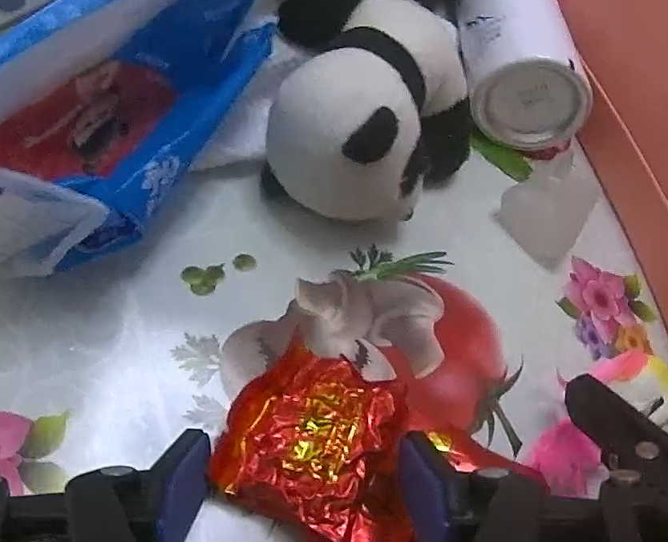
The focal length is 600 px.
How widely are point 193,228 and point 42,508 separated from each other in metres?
0.133

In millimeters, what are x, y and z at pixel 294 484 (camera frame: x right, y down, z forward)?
(-10, 55, 147)

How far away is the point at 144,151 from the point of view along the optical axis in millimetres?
179

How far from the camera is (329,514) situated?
5.69 inches

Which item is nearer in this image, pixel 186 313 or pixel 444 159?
pixel 186 313

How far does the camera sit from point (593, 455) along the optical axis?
0.200 meters

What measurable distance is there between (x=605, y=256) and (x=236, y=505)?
0.204m

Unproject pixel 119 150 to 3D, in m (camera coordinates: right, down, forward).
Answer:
(-0.068, -0.039, 0.180)

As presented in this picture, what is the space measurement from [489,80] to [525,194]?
5.6cm

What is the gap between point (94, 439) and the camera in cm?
16.0

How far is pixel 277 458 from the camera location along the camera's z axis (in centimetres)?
15.0

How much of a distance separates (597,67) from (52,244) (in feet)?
0.934

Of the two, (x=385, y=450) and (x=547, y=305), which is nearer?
(x=385, y=450)

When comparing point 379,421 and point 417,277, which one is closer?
point 379,421

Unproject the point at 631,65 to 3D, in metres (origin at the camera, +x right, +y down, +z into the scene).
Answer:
(0.154, -0.108, 0.270)

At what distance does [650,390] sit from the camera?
19.5 cm

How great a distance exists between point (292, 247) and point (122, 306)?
0.212 feet

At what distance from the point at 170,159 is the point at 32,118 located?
48mm

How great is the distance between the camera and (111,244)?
6.79 inches

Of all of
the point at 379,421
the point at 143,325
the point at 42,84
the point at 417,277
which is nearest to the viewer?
the point at 42,84

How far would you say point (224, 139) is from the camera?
22.3 cm

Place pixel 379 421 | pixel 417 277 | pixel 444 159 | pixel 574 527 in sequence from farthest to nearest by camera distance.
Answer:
pixel 444 159 → pixel 417 277 → pixel 379 421 → pixel 574 527

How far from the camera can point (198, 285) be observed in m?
0.196
